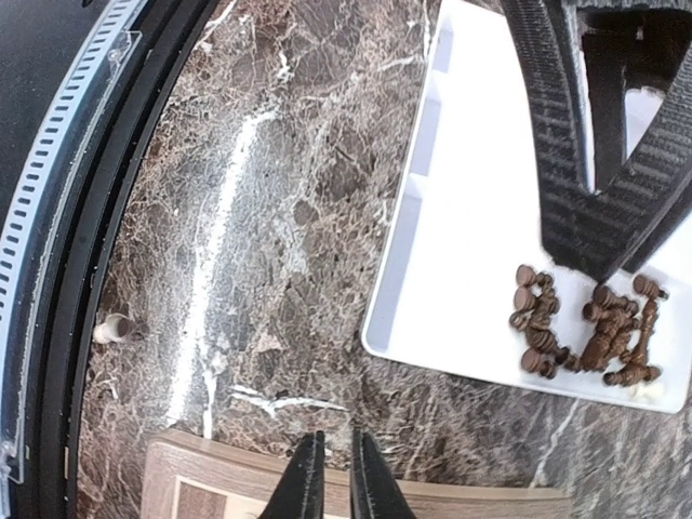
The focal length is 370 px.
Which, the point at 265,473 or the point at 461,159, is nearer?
the point at 265,473

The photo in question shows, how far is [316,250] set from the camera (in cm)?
23.3

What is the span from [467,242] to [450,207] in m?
0.026

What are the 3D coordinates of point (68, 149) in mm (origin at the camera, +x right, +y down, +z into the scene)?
(-217, -90, 238)

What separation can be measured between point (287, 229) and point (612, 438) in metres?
0.298

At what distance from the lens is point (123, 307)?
0.732 feet

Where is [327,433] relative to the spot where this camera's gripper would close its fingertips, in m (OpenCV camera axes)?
(-0.006, 0.055, 0.120)

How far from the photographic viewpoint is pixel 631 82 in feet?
0.261

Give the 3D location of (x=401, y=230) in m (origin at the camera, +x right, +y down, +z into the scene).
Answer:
(0.042, -0.019, 0.234)

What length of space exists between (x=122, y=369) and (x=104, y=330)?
30 millimetres

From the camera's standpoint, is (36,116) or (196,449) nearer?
(196,449)

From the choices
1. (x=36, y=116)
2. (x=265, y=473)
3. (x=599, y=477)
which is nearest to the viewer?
(x=265, y=473)

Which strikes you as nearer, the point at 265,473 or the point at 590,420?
the point at 265,473

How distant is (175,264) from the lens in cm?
22.9

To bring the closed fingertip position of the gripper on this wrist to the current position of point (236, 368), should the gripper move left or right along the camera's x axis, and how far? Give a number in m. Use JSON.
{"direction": "left", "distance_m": 0.063}

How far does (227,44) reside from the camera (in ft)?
0.850

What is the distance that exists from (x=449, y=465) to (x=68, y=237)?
0.317m

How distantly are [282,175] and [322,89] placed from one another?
0.075 metres

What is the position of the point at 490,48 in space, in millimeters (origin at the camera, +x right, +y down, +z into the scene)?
(129, -178, 258)

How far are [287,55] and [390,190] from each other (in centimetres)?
13.7

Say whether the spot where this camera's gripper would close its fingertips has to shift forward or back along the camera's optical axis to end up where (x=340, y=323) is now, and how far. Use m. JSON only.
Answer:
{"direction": "forward", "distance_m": 0.132}

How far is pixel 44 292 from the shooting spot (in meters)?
0.221

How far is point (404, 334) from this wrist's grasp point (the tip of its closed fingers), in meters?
0.137

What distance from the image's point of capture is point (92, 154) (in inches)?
9.44

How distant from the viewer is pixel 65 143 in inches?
9.42

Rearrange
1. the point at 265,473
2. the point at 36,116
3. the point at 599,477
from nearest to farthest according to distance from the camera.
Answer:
the point at 265,473 < the point at 599,477 < the point at 36,116

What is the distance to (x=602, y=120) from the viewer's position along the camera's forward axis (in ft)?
0.278
